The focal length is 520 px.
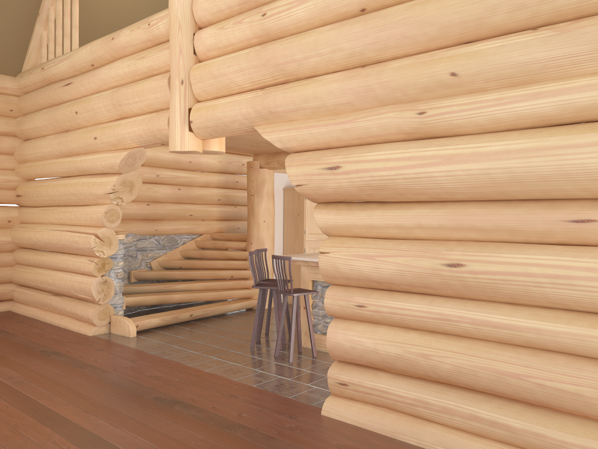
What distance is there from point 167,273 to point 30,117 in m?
3.70

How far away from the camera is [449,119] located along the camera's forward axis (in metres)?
4.06

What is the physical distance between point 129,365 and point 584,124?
212 inches

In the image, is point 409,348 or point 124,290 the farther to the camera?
point 124,290

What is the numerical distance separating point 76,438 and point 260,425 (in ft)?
4.91

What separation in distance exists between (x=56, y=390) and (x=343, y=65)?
4.36m

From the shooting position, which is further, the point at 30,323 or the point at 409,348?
the point at 30,323

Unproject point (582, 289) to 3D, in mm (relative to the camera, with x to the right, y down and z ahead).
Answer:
(1857, 427, 3392)

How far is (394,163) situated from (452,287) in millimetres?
1101

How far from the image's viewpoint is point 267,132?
5.39 metres

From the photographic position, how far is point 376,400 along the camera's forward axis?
4.49m

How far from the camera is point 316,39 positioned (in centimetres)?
489

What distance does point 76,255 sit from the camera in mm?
8315

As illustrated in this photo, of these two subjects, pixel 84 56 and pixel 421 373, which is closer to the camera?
pixel 421 373

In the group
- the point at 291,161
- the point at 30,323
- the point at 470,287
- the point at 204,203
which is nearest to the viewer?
the point at 470,287

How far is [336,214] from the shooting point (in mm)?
4857

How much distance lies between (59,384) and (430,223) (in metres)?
4.21

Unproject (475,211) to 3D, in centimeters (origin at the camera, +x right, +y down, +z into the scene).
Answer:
(136, -10, 400)

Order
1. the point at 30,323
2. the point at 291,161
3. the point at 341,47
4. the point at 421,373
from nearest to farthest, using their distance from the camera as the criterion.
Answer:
the point at 421,373
the point at 341,47
the point at 291,161
the point at 30,323

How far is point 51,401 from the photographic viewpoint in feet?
16.5

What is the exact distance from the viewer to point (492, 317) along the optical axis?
382 cm

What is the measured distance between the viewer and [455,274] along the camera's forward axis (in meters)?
3.96

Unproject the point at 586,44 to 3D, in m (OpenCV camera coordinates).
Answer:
(1.88, -1.18, 3.39)
